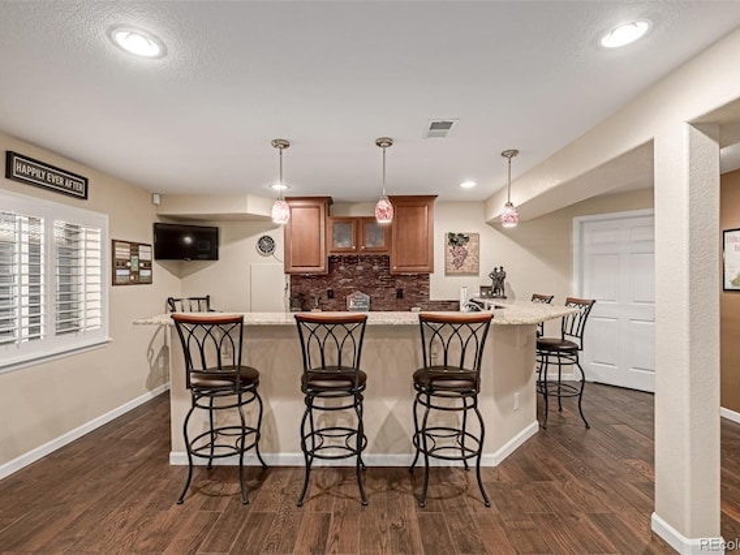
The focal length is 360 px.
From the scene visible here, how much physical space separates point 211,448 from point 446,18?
9.31ft

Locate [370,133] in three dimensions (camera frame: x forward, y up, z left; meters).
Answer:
(2.64, 1.05, 0.00)

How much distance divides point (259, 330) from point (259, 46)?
186 cm

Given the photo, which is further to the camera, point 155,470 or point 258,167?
point 258,167

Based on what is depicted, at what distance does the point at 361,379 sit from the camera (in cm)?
239

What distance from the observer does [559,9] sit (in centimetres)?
144

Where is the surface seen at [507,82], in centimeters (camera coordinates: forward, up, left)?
(197, 105, -74)

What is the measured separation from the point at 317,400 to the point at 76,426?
231 centimetres

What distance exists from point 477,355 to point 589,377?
3.31 m

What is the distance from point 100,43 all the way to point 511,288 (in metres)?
4.73

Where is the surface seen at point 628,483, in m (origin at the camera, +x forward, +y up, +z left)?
(2.49, -1.40, -1.76)

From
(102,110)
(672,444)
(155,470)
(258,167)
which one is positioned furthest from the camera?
(258,167)

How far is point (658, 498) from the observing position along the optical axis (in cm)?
201

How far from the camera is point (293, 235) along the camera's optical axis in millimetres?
4751

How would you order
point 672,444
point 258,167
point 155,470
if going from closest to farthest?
1. point 672,444
2. point 155,470
3. point 258,167

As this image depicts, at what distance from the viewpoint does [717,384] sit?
5.94 feet

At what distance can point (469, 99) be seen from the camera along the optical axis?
2.16 m

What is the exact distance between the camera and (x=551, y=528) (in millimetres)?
2073

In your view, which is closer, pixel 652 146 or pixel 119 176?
pixel 652 146

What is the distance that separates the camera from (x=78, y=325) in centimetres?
328

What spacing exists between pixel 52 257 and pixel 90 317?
0.67 meters

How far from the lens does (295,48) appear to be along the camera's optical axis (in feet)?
5.44

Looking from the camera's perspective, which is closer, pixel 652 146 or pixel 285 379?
pixel 652 146
